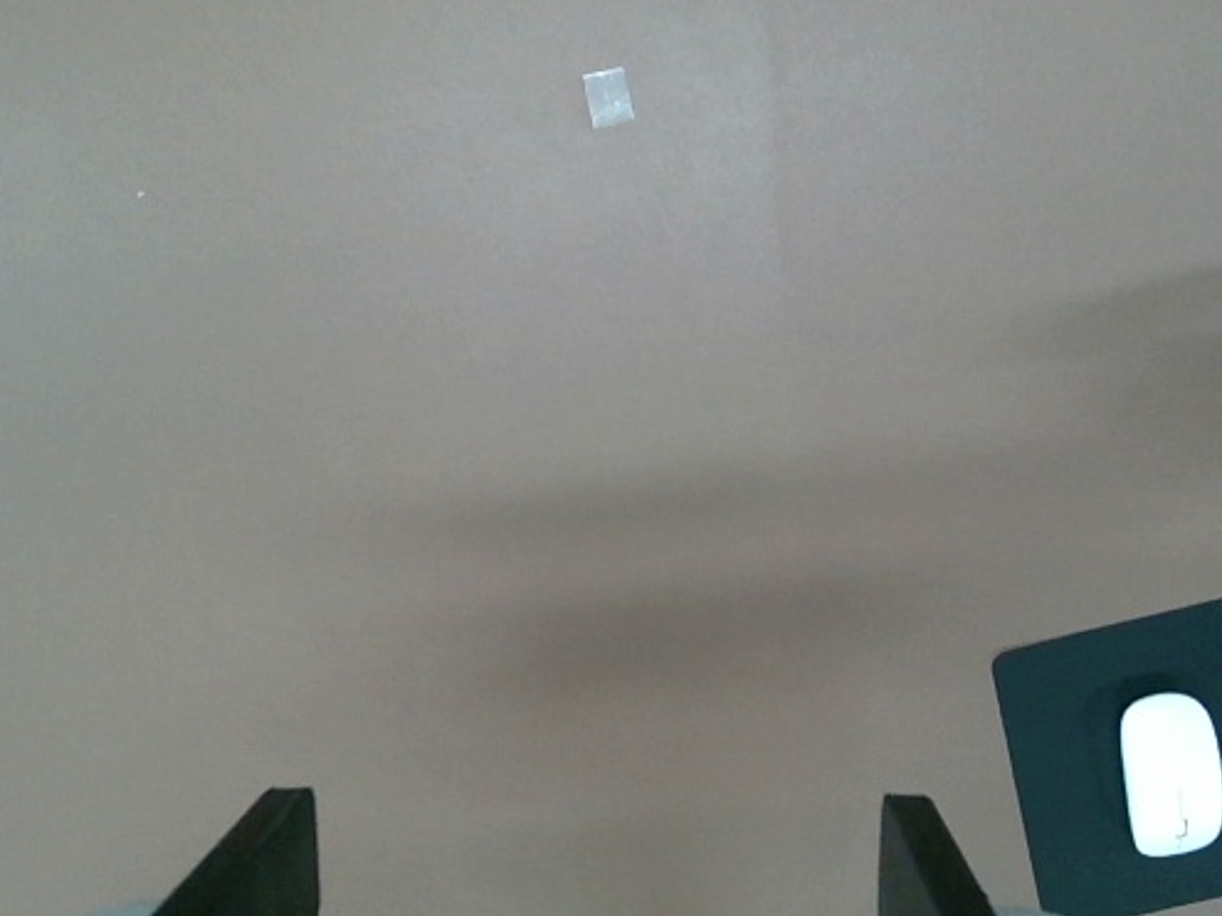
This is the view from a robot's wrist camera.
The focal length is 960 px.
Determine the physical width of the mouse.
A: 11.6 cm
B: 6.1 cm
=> B
